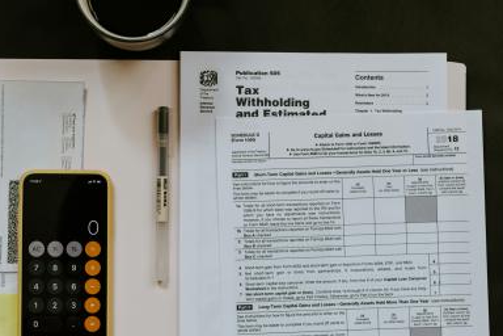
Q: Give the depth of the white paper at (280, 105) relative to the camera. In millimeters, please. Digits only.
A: 648
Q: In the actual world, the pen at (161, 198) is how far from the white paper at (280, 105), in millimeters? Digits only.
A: 124
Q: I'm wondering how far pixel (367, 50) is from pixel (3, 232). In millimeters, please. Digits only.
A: 332
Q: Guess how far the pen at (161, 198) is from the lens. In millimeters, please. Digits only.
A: 638
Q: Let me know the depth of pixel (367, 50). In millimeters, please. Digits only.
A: 652
